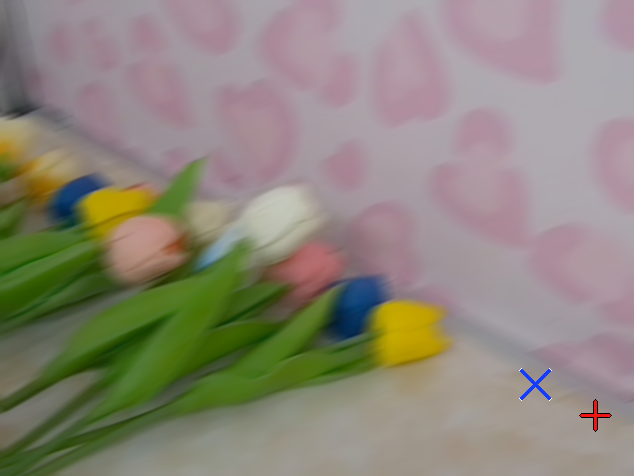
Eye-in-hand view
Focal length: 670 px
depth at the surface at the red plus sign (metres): 0.361
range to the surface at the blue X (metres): 0.378
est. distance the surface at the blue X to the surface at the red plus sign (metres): 0.036
